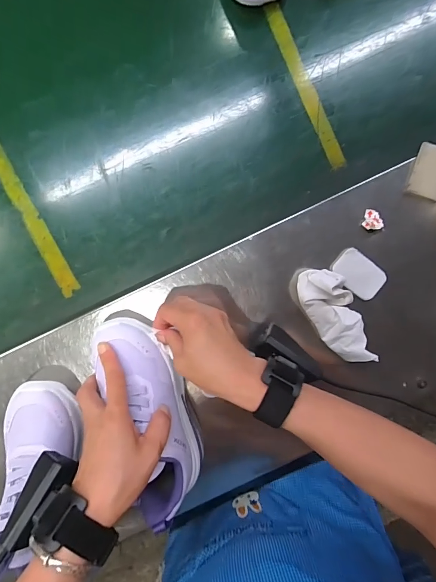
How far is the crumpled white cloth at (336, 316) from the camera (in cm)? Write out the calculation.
Edges: (308, 269), (358, 362)
True size ≈ 11.8 cm
Apparent size = √((358 − 308)² + (362 − 269)²) = 106 px
Focal length ≈ 330 px
Distance from the camera = focal length × true size ÷ apparent size = 330 × 11.8 ÷ 106 = 36.7 cm
